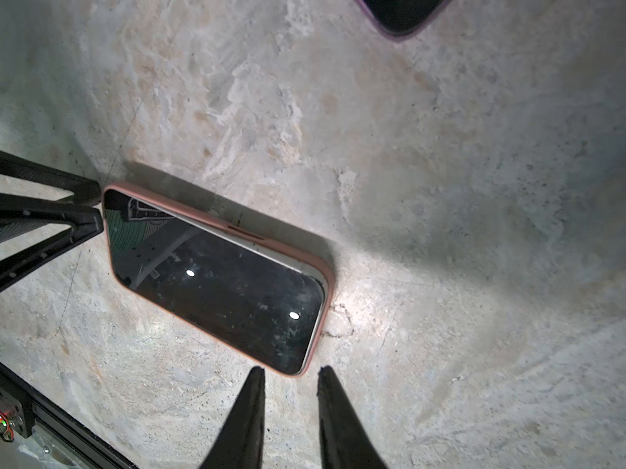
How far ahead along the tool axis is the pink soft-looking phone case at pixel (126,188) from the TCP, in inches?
3.7
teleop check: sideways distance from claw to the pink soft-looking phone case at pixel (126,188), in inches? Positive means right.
-3.8
